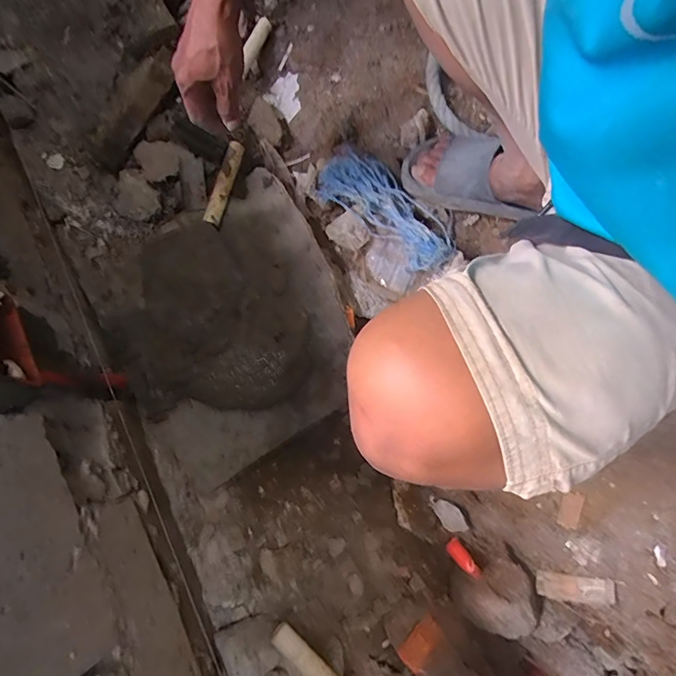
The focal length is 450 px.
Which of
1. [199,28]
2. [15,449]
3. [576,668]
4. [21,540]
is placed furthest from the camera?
[576,668]

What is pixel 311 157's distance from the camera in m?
0.779

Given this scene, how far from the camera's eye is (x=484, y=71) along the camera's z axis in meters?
0.445

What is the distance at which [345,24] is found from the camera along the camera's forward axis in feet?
2.652

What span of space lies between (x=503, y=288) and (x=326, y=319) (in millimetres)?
377

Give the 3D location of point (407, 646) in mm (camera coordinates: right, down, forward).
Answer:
(88, 394, 570)

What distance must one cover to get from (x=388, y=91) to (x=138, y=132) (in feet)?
1.441

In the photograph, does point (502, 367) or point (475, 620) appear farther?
point (475, 620)

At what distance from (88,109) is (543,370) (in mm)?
846

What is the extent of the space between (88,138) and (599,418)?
84.2cm

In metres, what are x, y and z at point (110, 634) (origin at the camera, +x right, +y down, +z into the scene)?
(-0.193, 0.251, 0.379)

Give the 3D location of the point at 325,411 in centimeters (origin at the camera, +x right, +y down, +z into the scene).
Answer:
(-1.8, 10.6, 64.0)

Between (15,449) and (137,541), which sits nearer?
(15,449)

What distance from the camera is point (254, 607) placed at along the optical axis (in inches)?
22.86

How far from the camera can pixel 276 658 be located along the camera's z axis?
536mm

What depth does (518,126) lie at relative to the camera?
0.481 m

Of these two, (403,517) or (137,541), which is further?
(403,517)

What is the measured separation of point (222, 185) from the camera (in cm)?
70.1

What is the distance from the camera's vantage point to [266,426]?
63.5 centimetres

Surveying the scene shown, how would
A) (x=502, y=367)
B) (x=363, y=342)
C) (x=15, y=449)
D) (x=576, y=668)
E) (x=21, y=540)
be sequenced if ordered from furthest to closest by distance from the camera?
1. (x=576, y=668)
2. (x=15, y=449)
3. (x=21, y=540)
4. (x=363, y=342)
5. (x=502, y=367)

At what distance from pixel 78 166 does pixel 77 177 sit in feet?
0.059

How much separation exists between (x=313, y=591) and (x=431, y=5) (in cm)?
69.1

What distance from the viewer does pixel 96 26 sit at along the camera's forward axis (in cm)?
81.9
